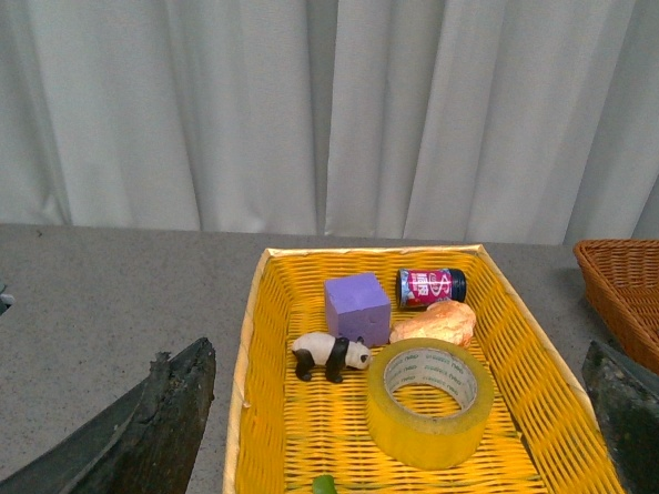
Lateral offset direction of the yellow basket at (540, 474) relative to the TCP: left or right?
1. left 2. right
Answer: 2
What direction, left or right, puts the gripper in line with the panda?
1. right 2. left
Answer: 2
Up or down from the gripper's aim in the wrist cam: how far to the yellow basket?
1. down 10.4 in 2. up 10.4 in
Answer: 1
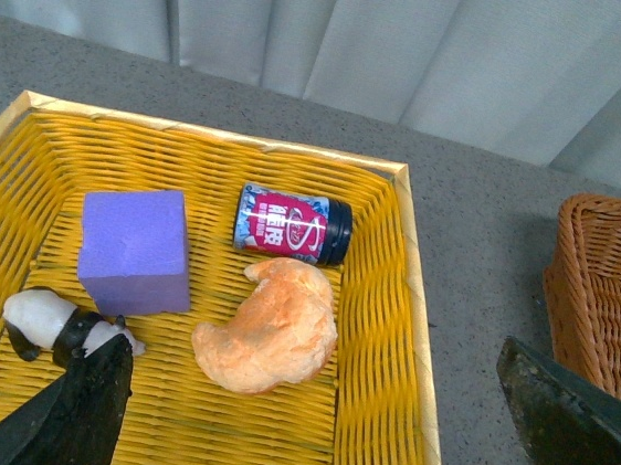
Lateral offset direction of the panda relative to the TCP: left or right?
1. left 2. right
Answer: 1
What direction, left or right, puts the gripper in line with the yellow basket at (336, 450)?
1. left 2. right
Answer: 2
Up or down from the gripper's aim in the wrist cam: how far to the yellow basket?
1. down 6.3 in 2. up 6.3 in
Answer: 1
